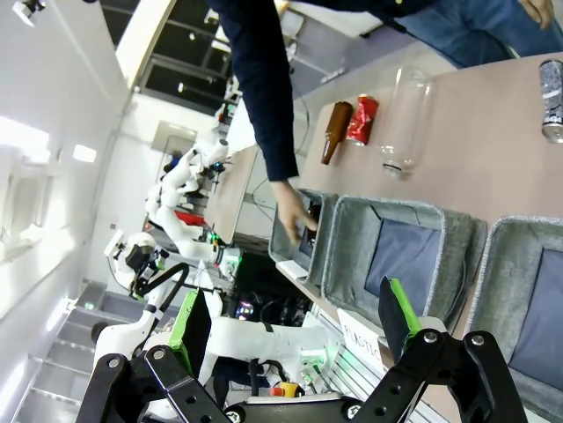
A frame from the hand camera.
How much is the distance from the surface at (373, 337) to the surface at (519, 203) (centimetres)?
around 31.0 centimetres
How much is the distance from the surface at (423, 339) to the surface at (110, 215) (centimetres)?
around 583.6 centimetres
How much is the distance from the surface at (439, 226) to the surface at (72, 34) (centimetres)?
around 326.6 centimetres
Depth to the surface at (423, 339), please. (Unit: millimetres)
around 93 millimetres
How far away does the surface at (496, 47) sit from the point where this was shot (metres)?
around 0.580 metres
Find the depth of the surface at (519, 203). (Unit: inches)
around 14.8 inches
